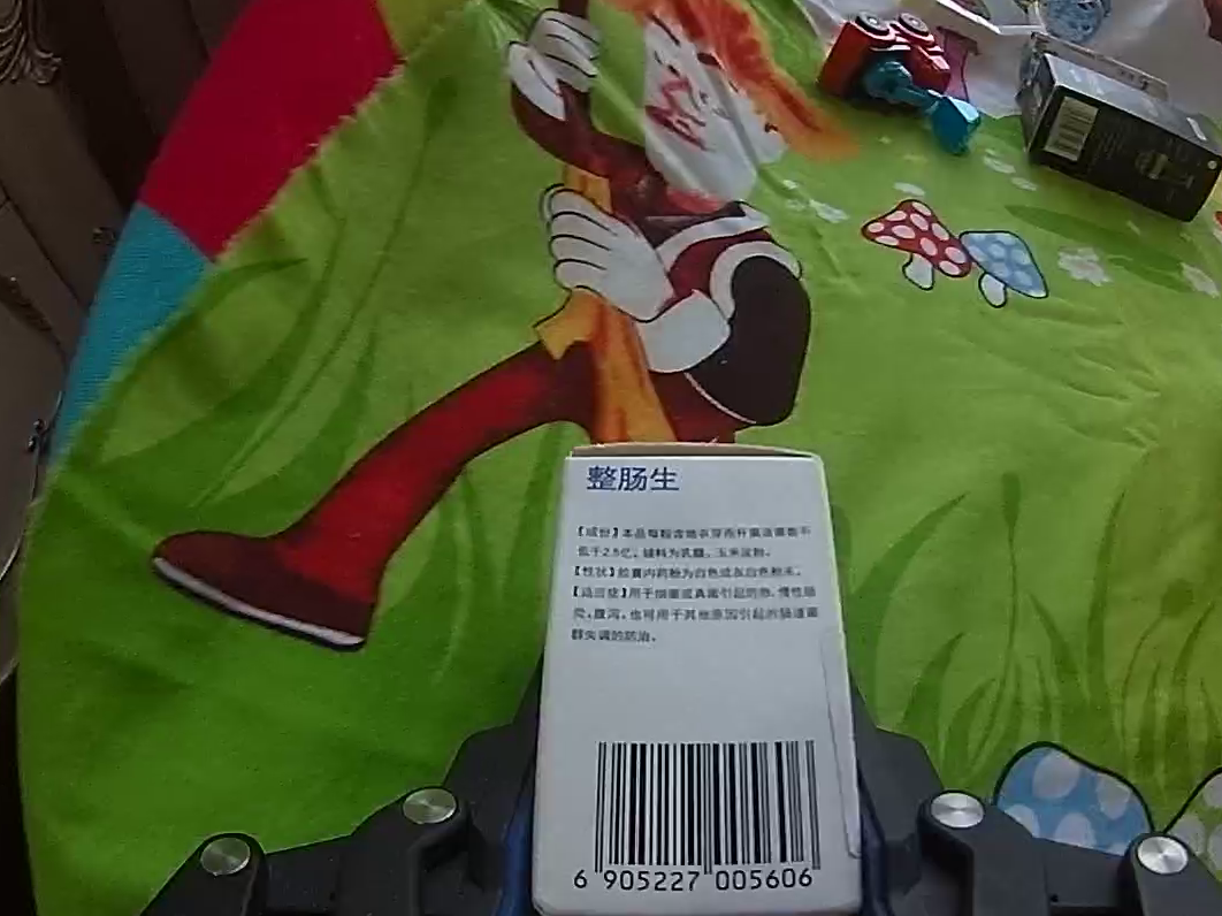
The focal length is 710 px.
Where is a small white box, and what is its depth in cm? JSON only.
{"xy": [697, 795], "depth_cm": 7.9}
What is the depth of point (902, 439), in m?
0.170
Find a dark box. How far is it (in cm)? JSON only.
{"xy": [1087, 124], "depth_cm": 22.1}
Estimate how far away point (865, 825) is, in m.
0.078
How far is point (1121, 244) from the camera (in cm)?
22.1
